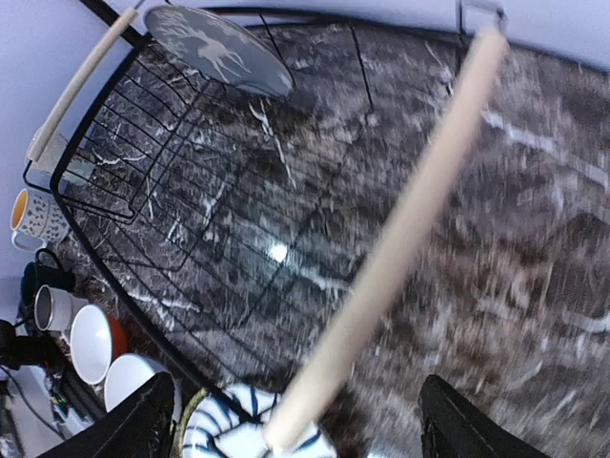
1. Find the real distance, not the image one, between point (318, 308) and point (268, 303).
Roughly 6.0 centimetres
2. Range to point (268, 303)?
Roughly 36.4 centimetres
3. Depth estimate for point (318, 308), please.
Roughly 34.1 centimetres
